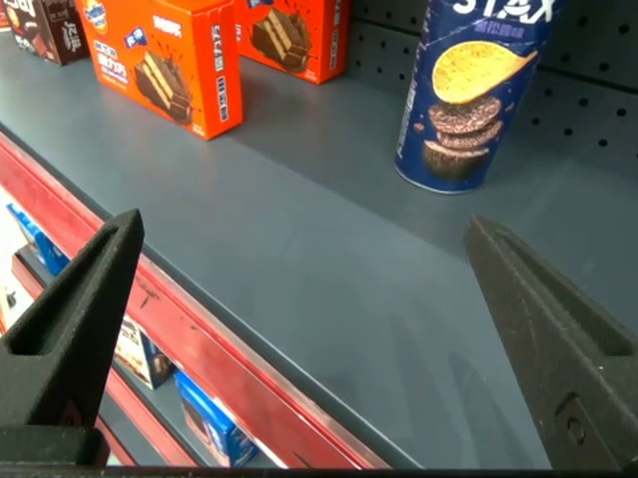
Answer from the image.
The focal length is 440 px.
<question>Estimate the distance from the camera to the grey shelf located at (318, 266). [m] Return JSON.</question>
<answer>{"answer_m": 0.290}</answer>
